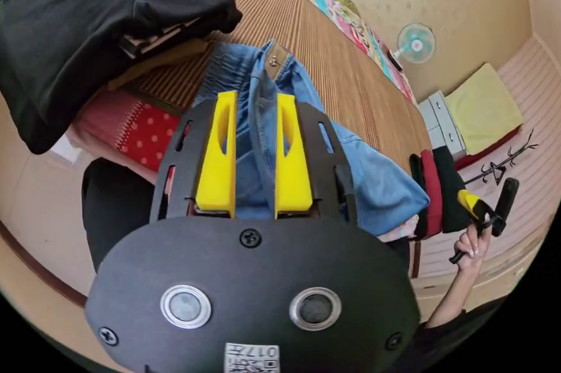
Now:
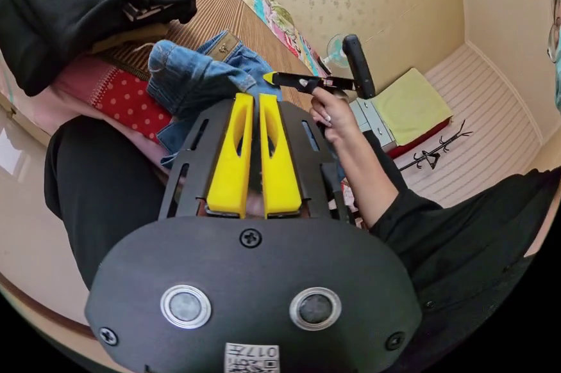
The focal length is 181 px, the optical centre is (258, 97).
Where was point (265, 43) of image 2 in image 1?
[329, 42]
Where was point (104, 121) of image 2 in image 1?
[127, 167]
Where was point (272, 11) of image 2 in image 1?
[334, 1]
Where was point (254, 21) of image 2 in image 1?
[316, 16]
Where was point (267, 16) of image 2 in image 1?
[330, 8]
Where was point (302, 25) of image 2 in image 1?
[369, 16]
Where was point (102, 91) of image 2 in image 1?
[126, 132]
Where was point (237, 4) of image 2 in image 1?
out of view
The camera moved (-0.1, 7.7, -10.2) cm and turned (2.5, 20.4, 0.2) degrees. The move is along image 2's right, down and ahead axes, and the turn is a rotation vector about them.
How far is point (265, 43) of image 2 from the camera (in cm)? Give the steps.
In image 1: (329, 42)
Lens distortion: too large to triangulate
Depth by eye ≈ 99.3 cm
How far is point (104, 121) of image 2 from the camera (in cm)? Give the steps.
In image 1: (127, 167)
Lens distortion: too large to triangulate
Depth by eye ≈ 24.1 cm
